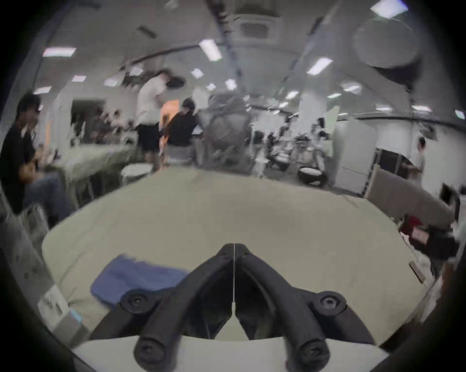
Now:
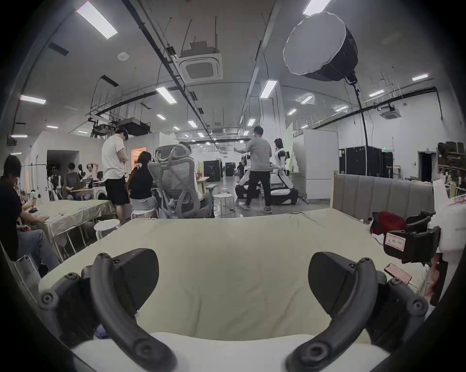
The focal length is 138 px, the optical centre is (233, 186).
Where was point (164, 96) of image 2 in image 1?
[207, 51]
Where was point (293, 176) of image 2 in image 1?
[326, 159]
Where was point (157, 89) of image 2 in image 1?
[200, 42]
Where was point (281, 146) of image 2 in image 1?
[323, 126]
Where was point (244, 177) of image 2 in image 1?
[277, 147]
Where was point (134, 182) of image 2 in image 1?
[175, 128]
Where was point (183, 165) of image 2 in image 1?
[237, 116]
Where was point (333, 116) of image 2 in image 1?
[373, 114]
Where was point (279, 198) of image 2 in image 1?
[307, 177]
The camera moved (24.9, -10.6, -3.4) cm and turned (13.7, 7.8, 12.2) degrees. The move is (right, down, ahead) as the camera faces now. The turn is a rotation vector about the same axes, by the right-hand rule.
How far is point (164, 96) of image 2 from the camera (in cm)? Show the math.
In image 1: (207, 51)
Lens distortion: too large to triangulate
Estimated depth ≈ 342.7 cm
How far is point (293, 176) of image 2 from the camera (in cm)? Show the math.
In image 1: (326, 159)
Lens distortion: too large to triangulate
Estimated depth ≈ 366.9 cm
